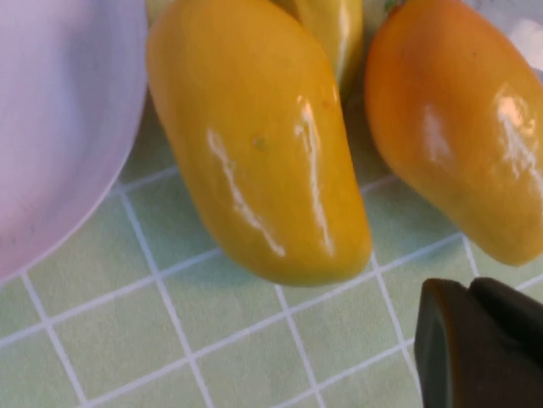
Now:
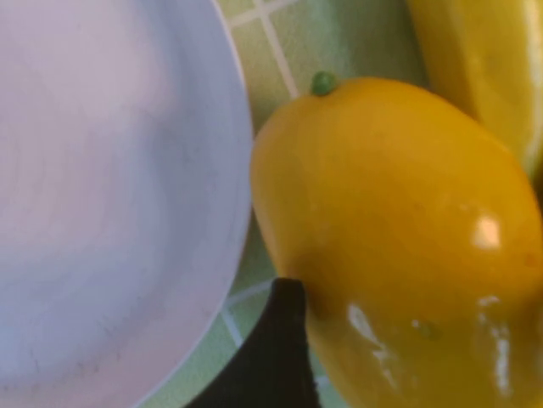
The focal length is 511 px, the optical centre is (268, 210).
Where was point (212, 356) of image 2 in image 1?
[113, 234]
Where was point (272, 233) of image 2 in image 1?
[159, 96]
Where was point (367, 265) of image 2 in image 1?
[220, 96]
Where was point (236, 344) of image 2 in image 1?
[133, 227]
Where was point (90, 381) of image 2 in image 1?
[7, 253]
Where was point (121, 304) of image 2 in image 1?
[38, 184]
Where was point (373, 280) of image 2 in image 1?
[224, 105]
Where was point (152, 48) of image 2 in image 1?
out of view
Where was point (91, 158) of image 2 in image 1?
[18, 65]
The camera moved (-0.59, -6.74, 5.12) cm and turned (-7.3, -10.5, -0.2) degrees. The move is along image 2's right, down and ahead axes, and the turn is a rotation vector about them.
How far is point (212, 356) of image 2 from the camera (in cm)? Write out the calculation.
Match in image 1: (113, 234)
Lens distortion: small
Without the rotation = (113, 234) rotated by (7.3, 10.5, 0.2) degrees = (211, 169)
Shift in y = 169 - 356 = -187 px
Pixels from centre = 169 - 210 = -41 px
Depth = (focal length * move down - pixels from centre * move ahead) / shift = (511 * (-6.74) - (-41) * 5.12) / (-187) = (-3444.14 - (-209.92)) / (-187) = -3234.22 / (-187) = 17.3 cm
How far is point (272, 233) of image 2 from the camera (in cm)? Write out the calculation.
Match in image 1: (159, 96)
Lens distortion: small
Without the rotation = (159, 96) rotated by (7.3, 10.5, 0.2) degrees = (253, 28)
Shift in y = 28 - 233 = -205 px
Pixels from centre = 28 - 210 = -182 px
Depth = (focal length * move down - pixels from centre * move ahead) / shift = (511 * (-6.74) - (-182) * 5.12) / (-205) = (-3444.14 - (-931.84)) / (-205) = -2512.3 / (-205) = 12.3 cm
